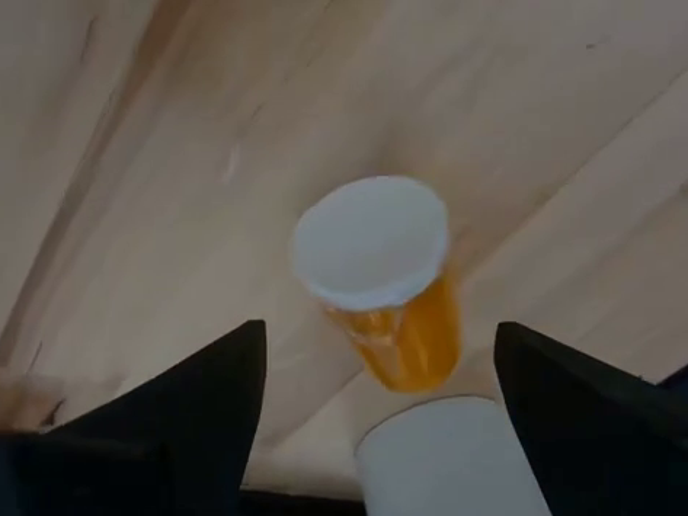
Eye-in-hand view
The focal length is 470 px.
Q1. In this image, is pixel x=290, y=285 over 300 mm away from the camera?
A1. no

Q2. Under 90 mm from the camera, pixel x=354, y=48?
A2. no

Q3. What is the distance between the camera and pixel x=645, y=50?
A3. 140 mm

